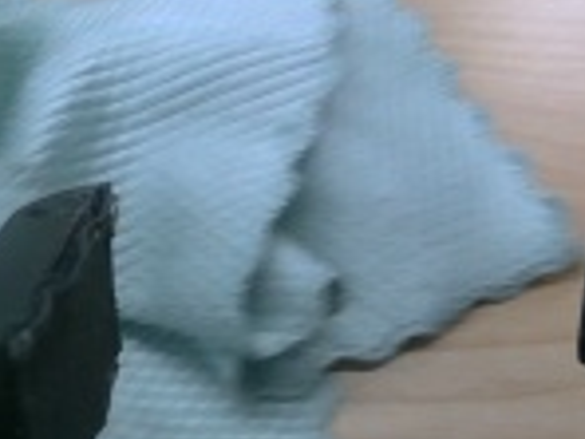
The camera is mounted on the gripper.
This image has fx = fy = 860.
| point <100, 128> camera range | 15.1 centimeters |
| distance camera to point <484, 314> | 15.3 centimeters |
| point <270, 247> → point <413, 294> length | 2.7 centimeters |
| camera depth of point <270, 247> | 14.6 centimeters |
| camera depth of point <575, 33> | 19.8 centimeters |
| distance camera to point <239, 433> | 14.1 centimeters |
